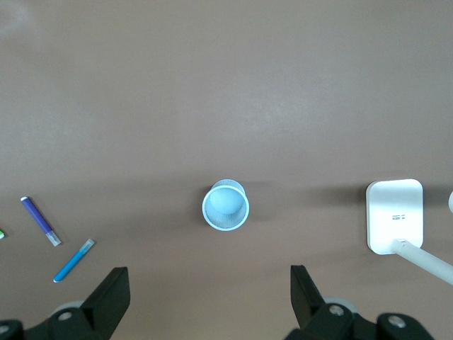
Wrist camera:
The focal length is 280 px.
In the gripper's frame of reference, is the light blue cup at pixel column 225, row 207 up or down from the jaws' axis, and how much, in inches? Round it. Down 3 in
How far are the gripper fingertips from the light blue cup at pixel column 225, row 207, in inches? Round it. Approximately 17 in
